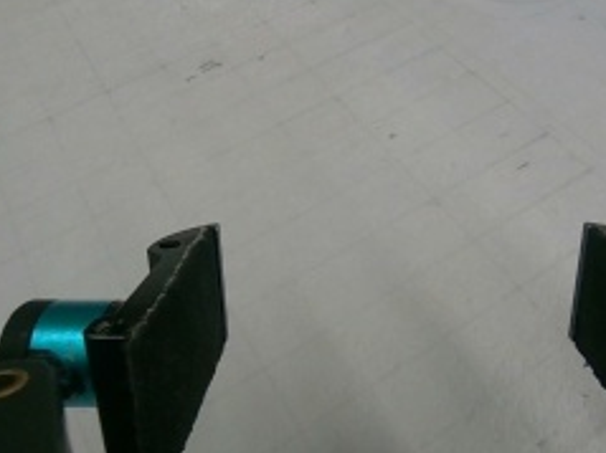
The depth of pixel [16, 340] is 7.6 cm.
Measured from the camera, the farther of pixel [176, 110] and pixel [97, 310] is pixel [176, 110].
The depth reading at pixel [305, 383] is 14.3 cm.
